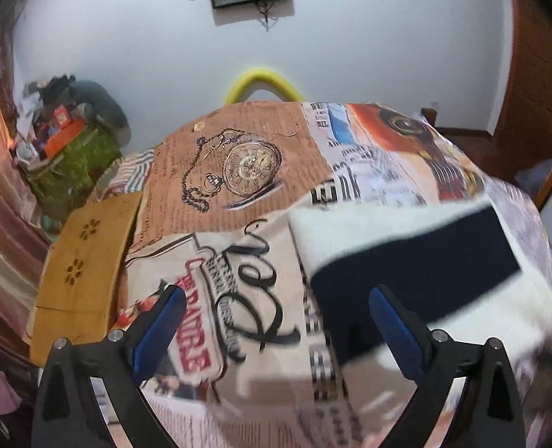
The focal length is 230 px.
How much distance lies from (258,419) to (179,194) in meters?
0.42

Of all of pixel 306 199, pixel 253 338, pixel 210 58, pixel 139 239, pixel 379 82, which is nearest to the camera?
pixel 253 338

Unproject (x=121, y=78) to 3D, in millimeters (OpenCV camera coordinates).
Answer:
(-916, -858, 913)

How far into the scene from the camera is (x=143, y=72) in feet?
3.07

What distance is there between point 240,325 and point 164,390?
0.13 meters

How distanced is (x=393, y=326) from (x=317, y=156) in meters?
0.42

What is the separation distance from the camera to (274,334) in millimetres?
232

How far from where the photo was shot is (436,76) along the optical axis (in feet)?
3.50

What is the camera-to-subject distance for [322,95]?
3.995 ft

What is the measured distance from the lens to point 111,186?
0.63 metres

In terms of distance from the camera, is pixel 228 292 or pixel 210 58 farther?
pixel 210 58

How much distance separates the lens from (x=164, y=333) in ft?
0.26

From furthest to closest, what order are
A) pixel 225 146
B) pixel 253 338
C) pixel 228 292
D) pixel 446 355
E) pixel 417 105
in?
pixel 417 105 → pixel 225 146 → pixel 228 292 → pixel 253 338 → pixel 446 355

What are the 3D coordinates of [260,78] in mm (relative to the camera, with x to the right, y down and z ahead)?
(-88, -807, 1086)

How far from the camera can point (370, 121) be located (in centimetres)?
51.7

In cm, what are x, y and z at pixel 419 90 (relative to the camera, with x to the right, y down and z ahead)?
(99.9, -93.9, 116.7)

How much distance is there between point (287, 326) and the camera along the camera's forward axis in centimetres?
23.4

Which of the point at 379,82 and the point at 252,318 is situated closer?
the point at 252,318

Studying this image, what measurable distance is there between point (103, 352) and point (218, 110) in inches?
26.01

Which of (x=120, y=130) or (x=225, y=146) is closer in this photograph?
(x=225, y=146)

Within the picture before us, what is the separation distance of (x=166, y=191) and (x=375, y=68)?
4.493 ft

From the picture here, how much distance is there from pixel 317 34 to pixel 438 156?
39.96 inches

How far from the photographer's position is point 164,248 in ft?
1.22
